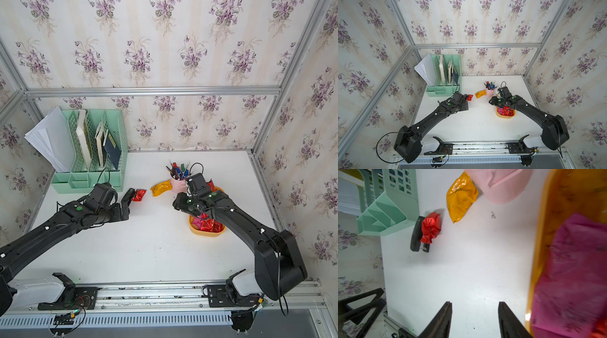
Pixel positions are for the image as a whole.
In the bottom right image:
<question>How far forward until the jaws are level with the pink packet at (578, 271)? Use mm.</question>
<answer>That'd be 18 millimetres.</answer>
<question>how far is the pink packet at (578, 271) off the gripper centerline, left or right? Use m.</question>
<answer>0.109 metres right, more or less.</answer>
